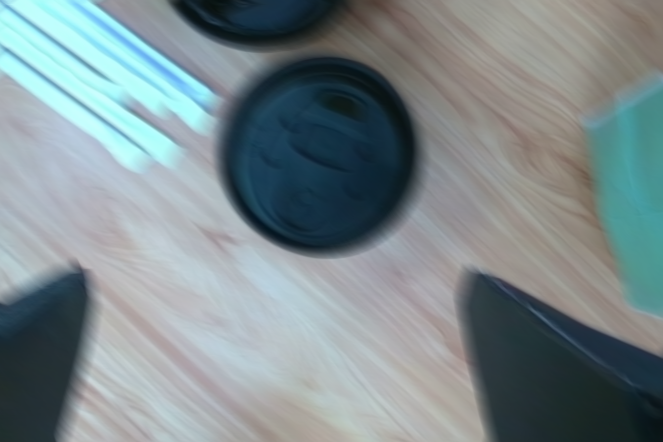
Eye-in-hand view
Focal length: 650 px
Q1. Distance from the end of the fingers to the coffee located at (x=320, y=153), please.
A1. 0.136m away.

